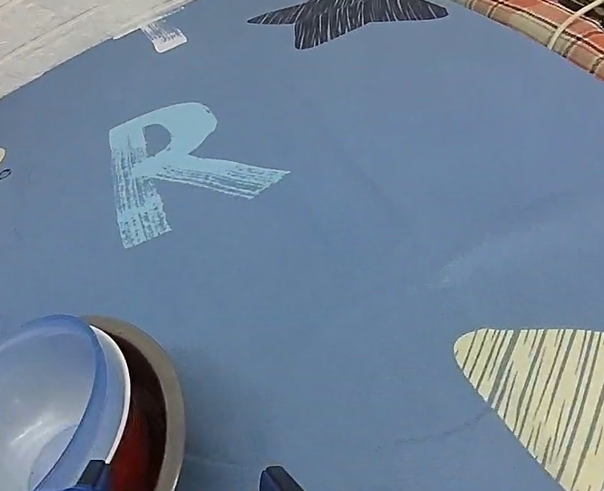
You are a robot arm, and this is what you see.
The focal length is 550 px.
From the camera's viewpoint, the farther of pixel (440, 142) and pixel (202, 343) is pixel (440, 142).
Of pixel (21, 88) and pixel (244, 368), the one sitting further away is pixel (21, 88).
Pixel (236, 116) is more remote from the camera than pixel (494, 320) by 20 cm.
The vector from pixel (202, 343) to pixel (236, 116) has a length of 23 cm.
